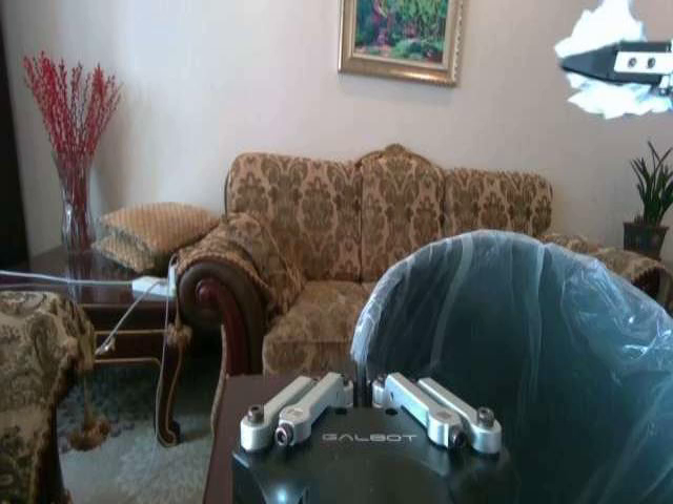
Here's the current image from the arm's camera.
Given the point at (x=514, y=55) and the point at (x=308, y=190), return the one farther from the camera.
point at (x=514, y=55)
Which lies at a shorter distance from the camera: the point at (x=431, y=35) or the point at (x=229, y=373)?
point at (x=229, y=373)
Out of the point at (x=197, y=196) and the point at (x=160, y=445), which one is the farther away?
point at (x=197, y=196)
